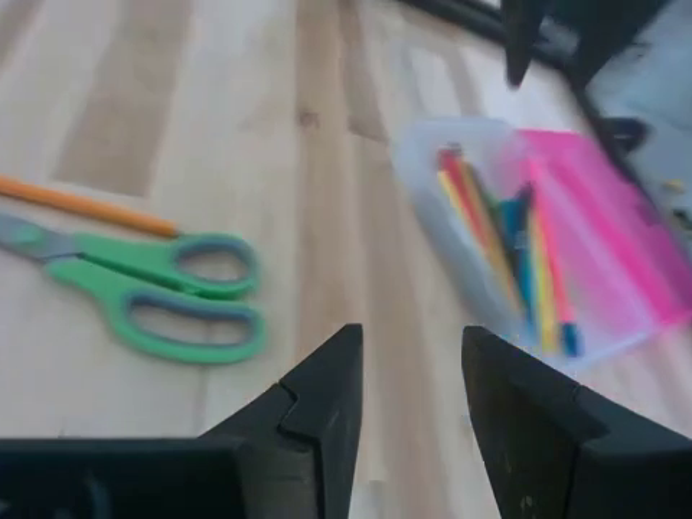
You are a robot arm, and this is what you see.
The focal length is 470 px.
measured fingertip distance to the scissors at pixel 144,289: 16 cm.
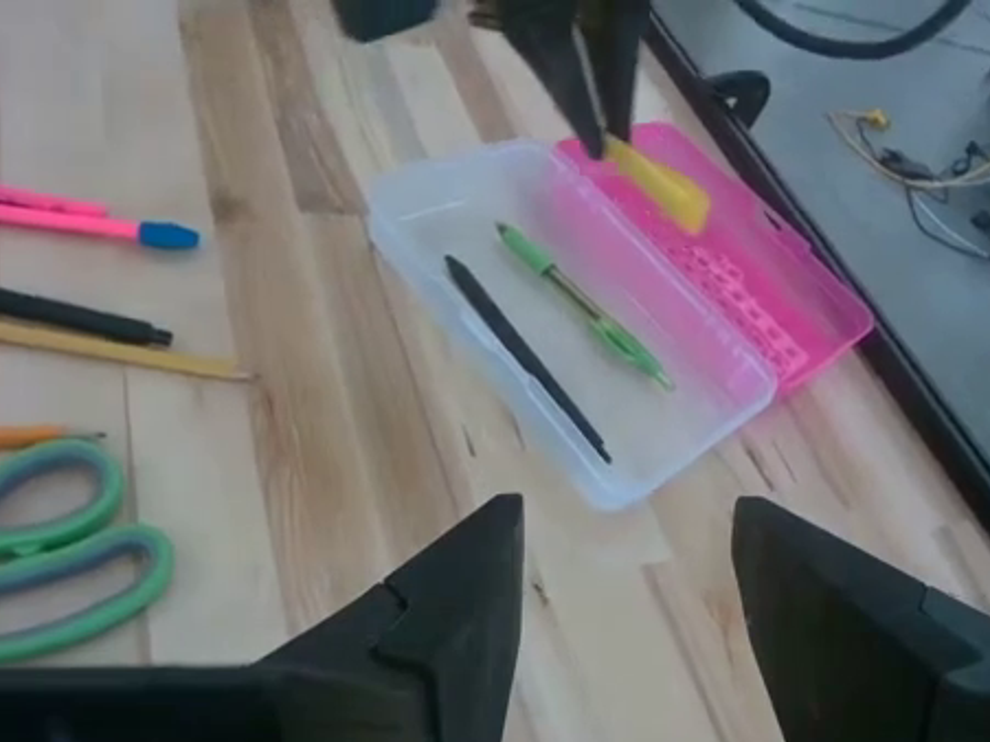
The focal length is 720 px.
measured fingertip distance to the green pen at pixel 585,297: 31 cm.
